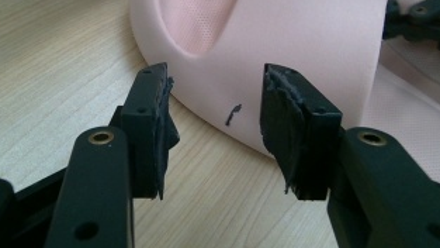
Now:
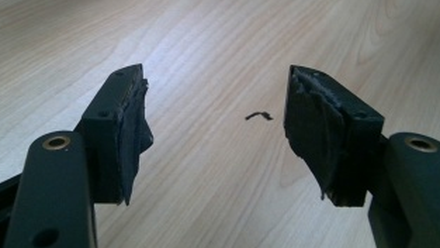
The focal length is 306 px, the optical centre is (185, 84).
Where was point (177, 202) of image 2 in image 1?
[202, 182]
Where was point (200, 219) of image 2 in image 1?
[223, 198]
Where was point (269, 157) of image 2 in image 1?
hidden
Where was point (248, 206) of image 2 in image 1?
[267, 188]
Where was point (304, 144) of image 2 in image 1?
on the gripper
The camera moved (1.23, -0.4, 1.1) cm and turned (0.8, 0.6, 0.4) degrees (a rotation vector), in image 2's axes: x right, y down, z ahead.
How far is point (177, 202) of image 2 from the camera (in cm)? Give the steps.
Same point in image 1: (202, 182)
Lens distortion: small
Without the rotation = (202, 182) rotated by (-0.8, -0.6, -0.4) degrees = (200, 187)
Parallax in x = 200 - 177 = 23 px
Pixels from centre = 200 - 185 = 15 px
Depth = (focal length * move right - pixels from centre * move ahead) / parallax = (306 * 1.23 - 15 * 1.1) / 23 = (376.38 - 16.5) / 23 = 359.88 / 23 = 15.6 cm
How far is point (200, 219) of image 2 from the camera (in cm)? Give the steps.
Same point in image 1: (223, 198)
Lens distortion: small
Without the rotation = (223, 198) rotated by (-0.8, -0.6, -0.4) degrees = (221, 202)
Parallax in x = 221 - 200 = 21 px
Pixels from centre = 221 - 185 = 36 px
Depth = (focal length * move right - pixels from centre * move ahead) / parallax = (306 * 1.23 - 36 * 1.1) / 21 = (376.38 - 39.6) / 21 = 336.78 / 21 = 16.0 cm
